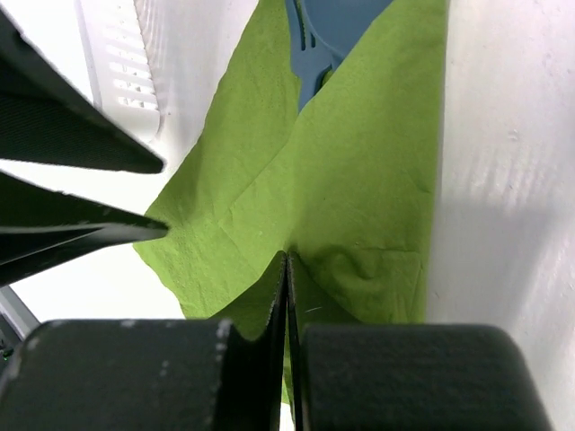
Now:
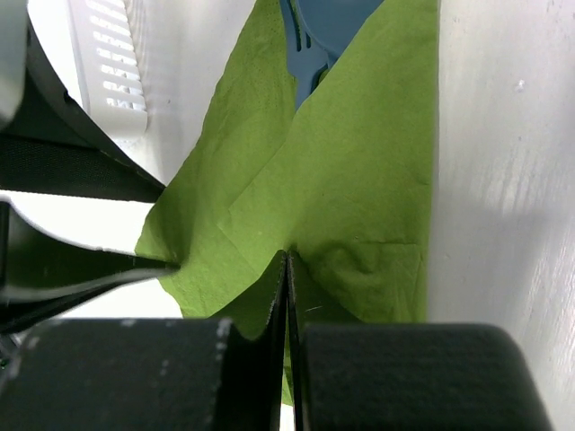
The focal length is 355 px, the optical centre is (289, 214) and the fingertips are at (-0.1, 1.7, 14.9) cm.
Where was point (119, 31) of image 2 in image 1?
[130, 29]
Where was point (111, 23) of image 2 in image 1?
[121, 22]
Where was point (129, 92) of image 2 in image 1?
[140, 91]
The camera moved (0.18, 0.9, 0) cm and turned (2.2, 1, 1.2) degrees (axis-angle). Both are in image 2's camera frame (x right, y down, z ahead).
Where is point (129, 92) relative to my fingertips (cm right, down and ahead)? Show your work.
Same point in image 1: (140, 91)
Lens distortion: small
Corrected for the turn = (140, 91) rotated by (-2.2, -1, -1.2) degrees = (132, 108)
Parallax in y = 108 - 92 = 16 px
Pixels from centre = 108 - 214 = -106 px
Depth = (focal length × move down - pixels from centre × move ahead) / parallax = (355 × 0.9 - (-106) × 0) / 16 = (319.5 - 0) / 16 = 319.5 / 16 = 20.0 cm
Right of the camera = (x - centre x) × depth / focal length = (129 - 289) × 20.0 / 355 = -9.0 cm
Down from the camera = (y - centre y) × depth / focal length = (92 - 214) × 20.0 / 355 = -6.9 cm
Offset = (right, down, depth) - fingertips = (-9.0, -6.9, 20.0) - (-0.1, 1.7, 14.9) = (-8.9, -8.6, 5.1) cm
Is that point where the fingertips would close? no
